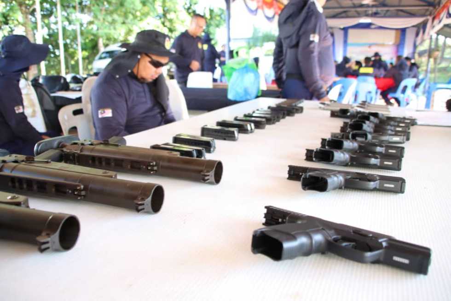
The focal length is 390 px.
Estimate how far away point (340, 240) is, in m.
0.606
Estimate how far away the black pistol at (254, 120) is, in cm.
184.0
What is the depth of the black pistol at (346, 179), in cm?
96.7
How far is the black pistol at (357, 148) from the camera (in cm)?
130.2
